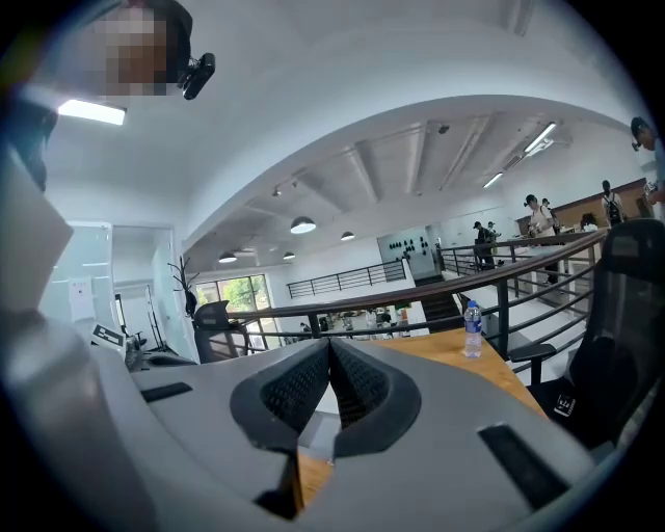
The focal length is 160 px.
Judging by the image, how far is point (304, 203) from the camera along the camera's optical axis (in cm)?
499.3

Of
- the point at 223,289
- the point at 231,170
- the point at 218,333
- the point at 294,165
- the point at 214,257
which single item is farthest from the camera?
the point at 223,289

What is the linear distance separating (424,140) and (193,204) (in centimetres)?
468.3

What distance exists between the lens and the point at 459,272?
402.8 centimetres

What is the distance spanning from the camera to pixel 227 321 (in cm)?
78.2

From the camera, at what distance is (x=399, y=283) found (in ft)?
19.088

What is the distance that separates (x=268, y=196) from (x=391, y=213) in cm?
444.2

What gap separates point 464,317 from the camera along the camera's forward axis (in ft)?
1.542

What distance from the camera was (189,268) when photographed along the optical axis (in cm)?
402.3

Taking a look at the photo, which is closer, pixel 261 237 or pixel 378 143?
pixel 378 143

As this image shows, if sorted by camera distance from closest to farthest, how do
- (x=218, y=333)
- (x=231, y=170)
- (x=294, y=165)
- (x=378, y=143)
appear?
(x=218, y=333)
(x=294, y=165)
(x=231, y=170)
(x=378, y=143)

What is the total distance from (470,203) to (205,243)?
31.835 ft

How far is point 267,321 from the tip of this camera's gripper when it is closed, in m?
7.040

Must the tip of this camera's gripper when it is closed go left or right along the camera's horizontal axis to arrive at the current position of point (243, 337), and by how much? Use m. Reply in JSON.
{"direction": "left", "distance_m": 0.486}

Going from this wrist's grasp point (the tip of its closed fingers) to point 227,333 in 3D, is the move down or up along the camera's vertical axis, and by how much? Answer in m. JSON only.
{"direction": "down", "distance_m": 0.364}

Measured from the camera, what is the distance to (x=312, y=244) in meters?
6.886

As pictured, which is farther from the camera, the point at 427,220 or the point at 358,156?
the point at 427,220

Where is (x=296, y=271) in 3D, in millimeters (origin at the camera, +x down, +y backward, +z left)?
(442, -7343, 1725)

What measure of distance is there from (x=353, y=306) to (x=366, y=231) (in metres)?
5.518

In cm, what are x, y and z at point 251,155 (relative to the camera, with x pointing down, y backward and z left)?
(-107.3, -128.2, 80.7)

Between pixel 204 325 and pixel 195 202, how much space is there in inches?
76.19

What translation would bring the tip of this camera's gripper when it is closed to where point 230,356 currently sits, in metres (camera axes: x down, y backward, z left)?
(0.503, -0.633, 0.596)

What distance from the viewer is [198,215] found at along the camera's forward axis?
5.468 feet

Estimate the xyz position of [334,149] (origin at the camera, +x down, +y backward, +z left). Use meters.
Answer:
(-0.933, -1.121, -0.011)

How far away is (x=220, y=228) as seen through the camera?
179.06 inches

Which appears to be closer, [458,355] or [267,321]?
[458,355]

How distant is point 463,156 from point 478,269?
3014 millimetres
